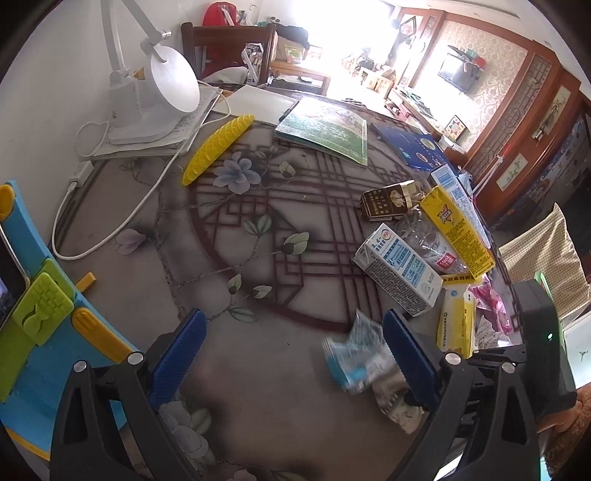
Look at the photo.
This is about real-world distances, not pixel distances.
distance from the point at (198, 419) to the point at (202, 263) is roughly 157mm
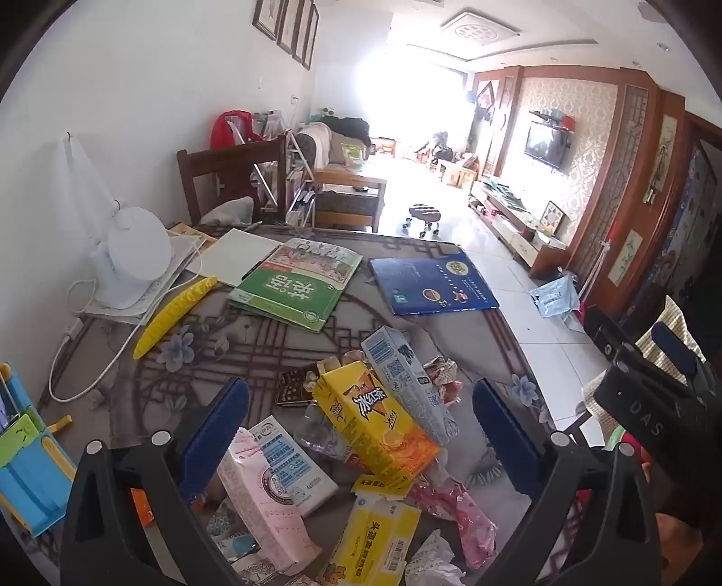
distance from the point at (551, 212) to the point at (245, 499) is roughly 3255mm
